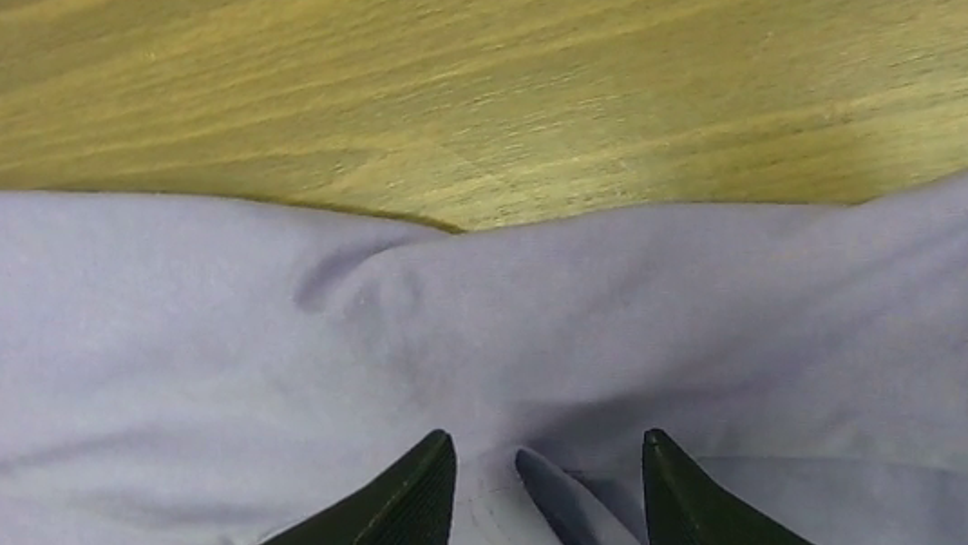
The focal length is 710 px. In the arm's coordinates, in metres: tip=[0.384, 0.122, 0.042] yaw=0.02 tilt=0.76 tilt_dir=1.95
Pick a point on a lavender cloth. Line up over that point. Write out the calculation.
Lavender cloth: at (907, 372)
Going straight down, the gripper lands at: (567, 428)
Error right in the image ≈ 0.070 m
Error up in the image ≈ 0.017 m
Image right, in the arm's axes = (cos(yaw), sin(yaw)) = (cos(0.02), sin(0.02)) = (1.000, 0.020)
Image up, in the arm's axes = (-sin(yaw), cos(yaw)) = (-0.020, 1.000)
Move = error right × image right + error up × image up = 0.070 × (1.000, 0.020) + 0.017 × (-0.020, 1.000) = (0.070, 0.018) m
Goal = tip + move = (0.384, 0.122) + (0.070, 0.018) = (0.454, 0.140) m
Length of the move = √(0.070² + 0.018²) = 0.072 m
Lined up before moving (within 0.02 m)? 0.072 ≥ 0.02, so no
